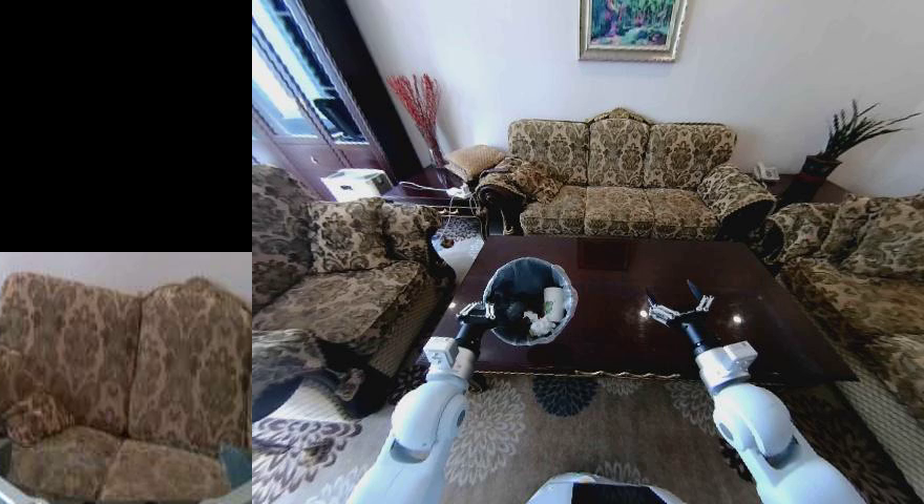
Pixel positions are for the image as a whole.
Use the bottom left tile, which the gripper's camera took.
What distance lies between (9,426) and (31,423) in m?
0.090

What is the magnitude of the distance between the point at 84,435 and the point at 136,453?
0.793 ft

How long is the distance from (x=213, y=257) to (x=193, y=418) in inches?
26.83

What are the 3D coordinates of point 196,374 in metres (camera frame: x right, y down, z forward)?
(0.322, -0.020, 2.023)

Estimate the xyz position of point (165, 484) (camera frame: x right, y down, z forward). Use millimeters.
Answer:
(137, 286, 1603)

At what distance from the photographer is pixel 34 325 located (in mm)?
2113

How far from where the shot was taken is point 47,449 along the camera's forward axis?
1665mm

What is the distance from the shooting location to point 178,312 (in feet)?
6.756

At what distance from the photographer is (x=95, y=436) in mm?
1927

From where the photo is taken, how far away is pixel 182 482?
1.650m

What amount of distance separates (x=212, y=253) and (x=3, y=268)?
119.9cm

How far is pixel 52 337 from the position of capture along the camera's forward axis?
2.099m

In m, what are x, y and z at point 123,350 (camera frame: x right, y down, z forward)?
(-0.017, -0.104, 2.077)

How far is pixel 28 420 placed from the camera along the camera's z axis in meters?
1.727

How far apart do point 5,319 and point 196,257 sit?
1.036 m

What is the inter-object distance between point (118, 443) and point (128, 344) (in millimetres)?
363

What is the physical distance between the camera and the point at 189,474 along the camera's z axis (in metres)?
1.714

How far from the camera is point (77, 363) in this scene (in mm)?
2079
